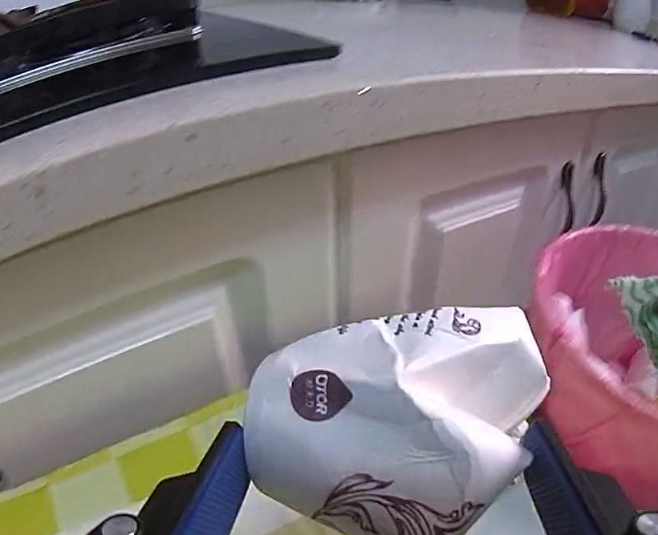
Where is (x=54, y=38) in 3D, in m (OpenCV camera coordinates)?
(-0.241, -0.200, 0.347)

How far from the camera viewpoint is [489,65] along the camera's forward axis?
0.323m

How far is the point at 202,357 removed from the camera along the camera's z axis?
1.131 feet

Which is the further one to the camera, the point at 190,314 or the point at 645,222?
the point at 645,222

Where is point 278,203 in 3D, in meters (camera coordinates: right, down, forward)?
(-0.032, -0.041, 0.311)

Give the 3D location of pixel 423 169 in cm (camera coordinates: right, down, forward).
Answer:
(6.9, -7.4, 36.1)

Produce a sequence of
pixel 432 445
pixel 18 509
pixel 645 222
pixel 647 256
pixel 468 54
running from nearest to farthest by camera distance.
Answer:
pixel 432 445 → pixel 18 509 → pixel 468 54 → pixel 647 256 → pixel 645 222

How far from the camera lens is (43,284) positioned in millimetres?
250

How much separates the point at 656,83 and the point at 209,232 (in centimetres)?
45.9

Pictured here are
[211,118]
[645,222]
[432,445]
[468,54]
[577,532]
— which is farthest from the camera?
[645,222]

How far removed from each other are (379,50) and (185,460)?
32.0 centimetres

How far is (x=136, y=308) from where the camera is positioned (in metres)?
0.301

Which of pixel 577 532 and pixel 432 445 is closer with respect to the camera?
pixel 577 532

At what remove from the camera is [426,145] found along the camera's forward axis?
34.8 centimetres

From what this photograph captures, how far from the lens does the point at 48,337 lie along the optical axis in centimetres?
27.3

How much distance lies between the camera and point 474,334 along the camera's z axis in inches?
4.84

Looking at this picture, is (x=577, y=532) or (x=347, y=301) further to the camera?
(x=347, y=301)

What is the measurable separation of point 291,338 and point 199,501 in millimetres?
299

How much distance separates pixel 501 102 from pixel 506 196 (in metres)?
0.134

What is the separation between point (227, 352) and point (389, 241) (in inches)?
5.88

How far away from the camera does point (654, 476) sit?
24.7 centimetres

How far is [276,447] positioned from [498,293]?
1.457ft

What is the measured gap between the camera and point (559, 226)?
19.72 inches
